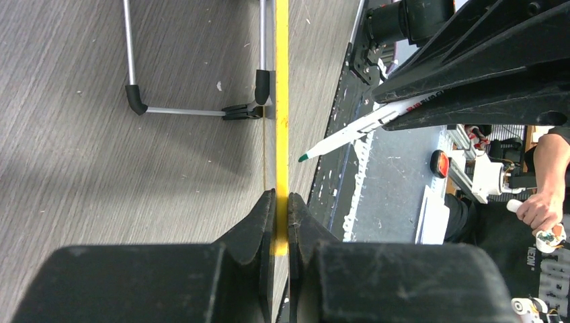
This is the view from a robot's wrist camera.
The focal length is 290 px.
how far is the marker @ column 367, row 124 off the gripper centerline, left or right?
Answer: 4.9 centimeters right.
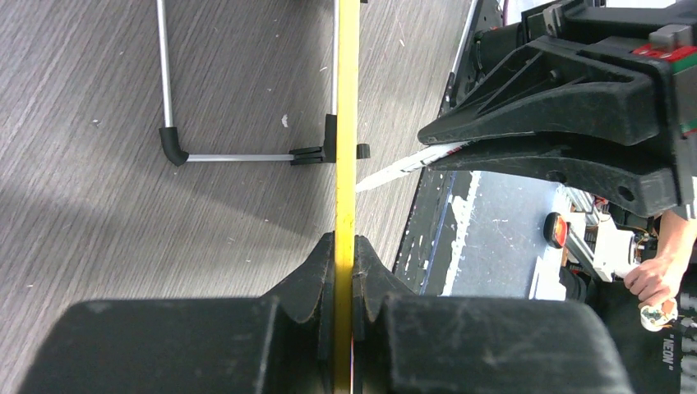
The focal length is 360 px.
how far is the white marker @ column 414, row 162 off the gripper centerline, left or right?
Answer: 4.3 centimeters right.
